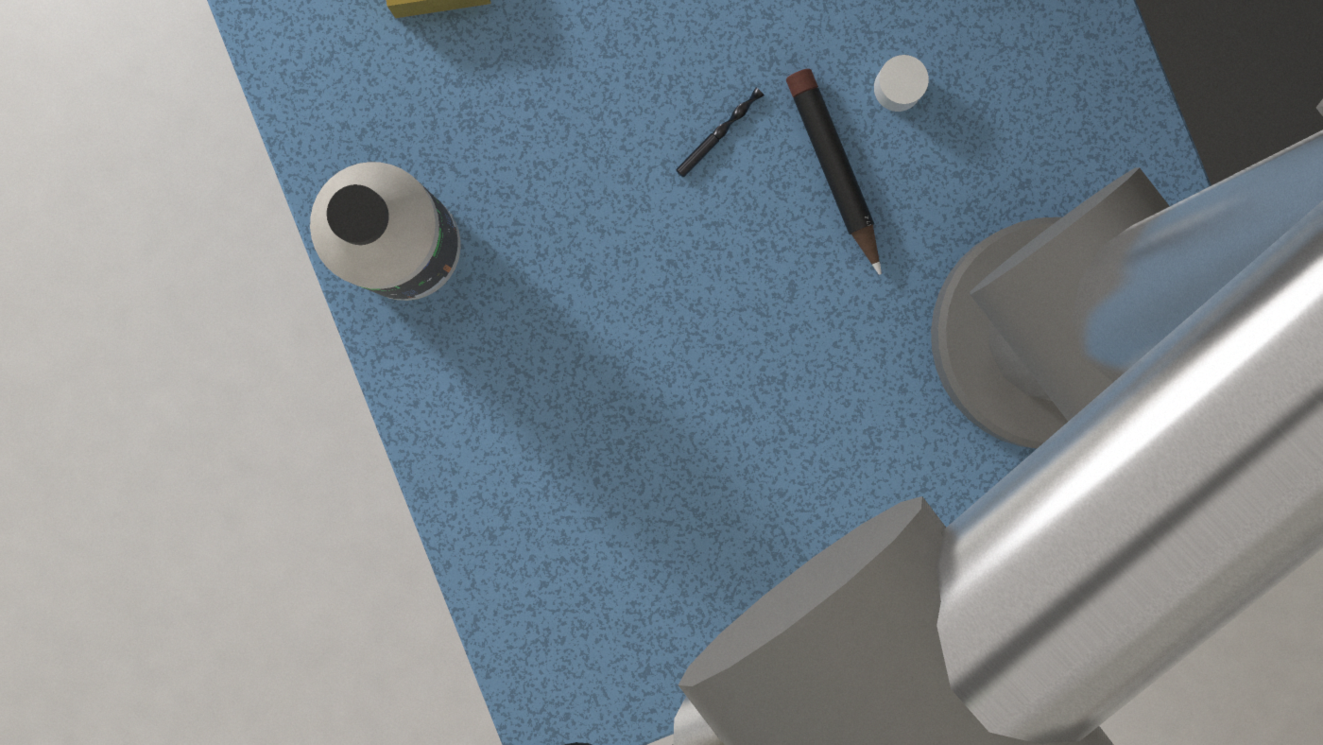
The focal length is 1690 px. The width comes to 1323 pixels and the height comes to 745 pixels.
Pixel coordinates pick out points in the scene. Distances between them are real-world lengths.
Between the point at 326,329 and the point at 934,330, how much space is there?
1.047 meters

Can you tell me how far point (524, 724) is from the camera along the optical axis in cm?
102.5

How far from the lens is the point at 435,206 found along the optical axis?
0.932 meters

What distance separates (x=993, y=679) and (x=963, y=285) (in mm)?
499

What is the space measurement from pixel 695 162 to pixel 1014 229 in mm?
195

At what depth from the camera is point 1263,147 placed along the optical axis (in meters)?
1.298

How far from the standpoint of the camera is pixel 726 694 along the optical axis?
0.544 meters

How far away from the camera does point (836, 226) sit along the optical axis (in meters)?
1.032

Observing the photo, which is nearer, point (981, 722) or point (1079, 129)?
point (981, 722)

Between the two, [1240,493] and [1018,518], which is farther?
[1018,518]

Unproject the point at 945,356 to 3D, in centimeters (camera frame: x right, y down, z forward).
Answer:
(16.8, -0.9, 99.7)

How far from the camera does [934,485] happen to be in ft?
3.374

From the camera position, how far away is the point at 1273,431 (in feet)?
1.613

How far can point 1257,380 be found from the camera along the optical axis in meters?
0.495

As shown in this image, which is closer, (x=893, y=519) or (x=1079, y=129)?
(x=893, y=519)

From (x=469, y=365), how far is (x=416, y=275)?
11.0 centimetres

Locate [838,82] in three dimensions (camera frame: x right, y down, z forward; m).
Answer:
(0.109, -0.177, 1.034)
